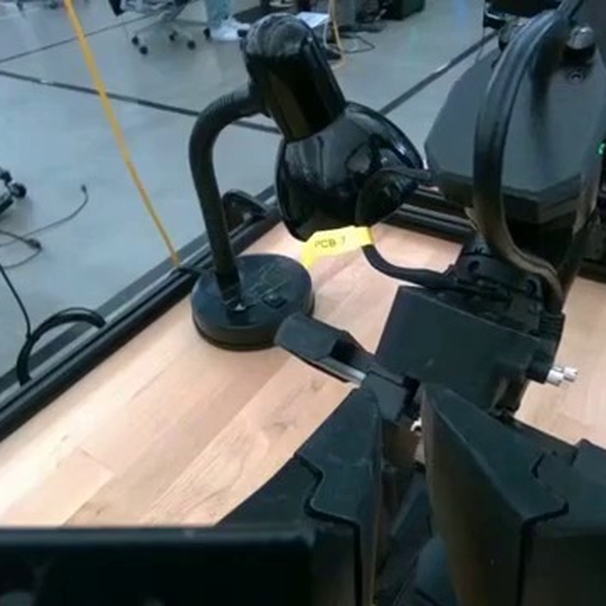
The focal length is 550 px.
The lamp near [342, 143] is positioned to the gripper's left.
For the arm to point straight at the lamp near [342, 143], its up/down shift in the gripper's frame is 1.2 inches up.
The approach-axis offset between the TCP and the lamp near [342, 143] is 13.4 inches.
